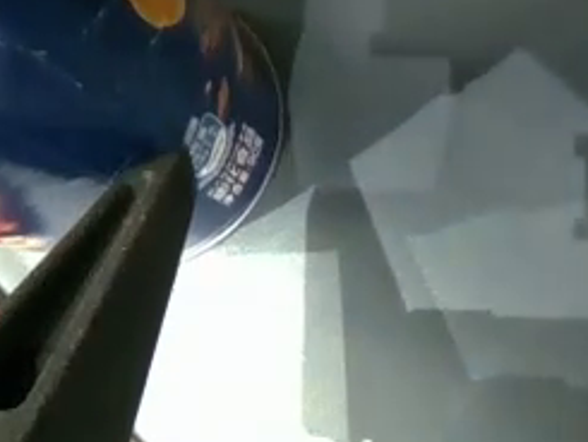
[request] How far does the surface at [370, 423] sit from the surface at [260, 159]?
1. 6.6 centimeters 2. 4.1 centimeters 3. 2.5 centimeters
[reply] 1. 6.6 centimeters
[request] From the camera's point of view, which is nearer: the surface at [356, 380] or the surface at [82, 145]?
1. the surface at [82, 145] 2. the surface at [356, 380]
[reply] 1. the surface at [82, 145]
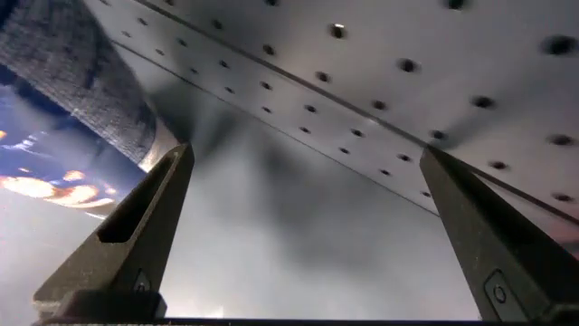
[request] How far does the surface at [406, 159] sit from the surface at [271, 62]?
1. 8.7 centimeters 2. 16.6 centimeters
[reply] 1. 8.7 centimeters
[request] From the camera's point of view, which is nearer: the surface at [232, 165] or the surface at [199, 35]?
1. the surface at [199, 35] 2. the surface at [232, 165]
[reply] 1. the surface at [199, 35]
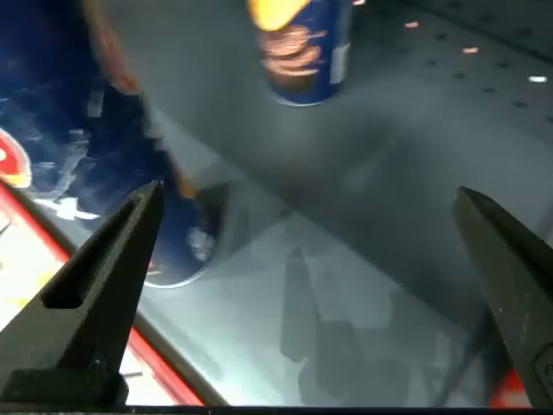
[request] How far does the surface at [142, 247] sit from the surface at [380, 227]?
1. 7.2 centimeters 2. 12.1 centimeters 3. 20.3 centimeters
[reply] 3. 20.3 centimeters
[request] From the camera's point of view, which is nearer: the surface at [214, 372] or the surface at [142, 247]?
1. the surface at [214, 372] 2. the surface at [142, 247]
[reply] 2. the surface at [142, 247]
